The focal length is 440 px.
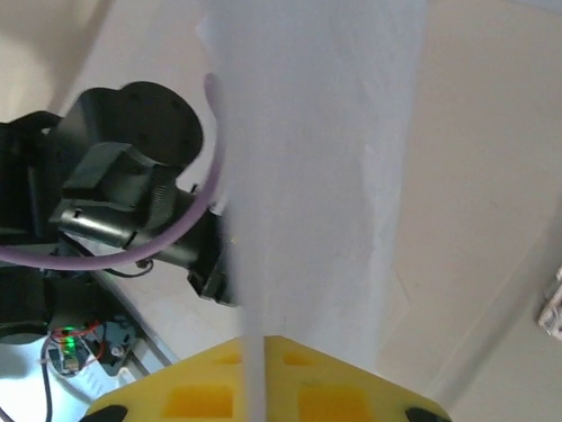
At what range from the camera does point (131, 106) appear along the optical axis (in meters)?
0.234

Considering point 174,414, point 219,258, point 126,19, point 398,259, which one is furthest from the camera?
point 126,19

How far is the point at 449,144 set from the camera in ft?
1.196

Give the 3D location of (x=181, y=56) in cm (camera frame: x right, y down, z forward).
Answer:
(-12.2, -19.0, 53.3)

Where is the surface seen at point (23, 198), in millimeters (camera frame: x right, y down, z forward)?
(-151, -7, 251)

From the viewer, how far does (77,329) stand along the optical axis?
0.520 meters

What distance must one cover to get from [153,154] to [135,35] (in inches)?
16.83

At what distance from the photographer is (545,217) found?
0.325 metres

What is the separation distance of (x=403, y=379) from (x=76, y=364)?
38.5 centimetres

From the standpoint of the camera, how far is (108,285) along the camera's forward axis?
541 millimetres

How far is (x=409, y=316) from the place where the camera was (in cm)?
36.2

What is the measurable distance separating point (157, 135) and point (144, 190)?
1.50 inches

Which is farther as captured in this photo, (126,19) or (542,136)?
(126,19)

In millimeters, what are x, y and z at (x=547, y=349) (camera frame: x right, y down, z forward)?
(184, 95, 315)

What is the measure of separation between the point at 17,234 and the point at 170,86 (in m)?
0.336

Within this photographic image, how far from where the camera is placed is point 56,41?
658mm

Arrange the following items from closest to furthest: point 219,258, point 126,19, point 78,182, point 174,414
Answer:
point 174,414, point 78,182, point 219,258, point 126,19

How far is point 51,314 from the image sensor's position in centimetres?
47.8

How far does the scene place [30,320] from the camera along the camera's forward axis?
17.32 inches

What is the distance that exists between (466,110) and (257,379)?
345 millimetres

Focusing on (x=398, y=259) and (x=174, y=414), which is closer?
(x=174, y=414)

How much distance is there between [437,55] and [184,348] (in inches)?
14.84

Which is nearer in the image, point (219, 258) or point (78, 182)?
point (78, 182)
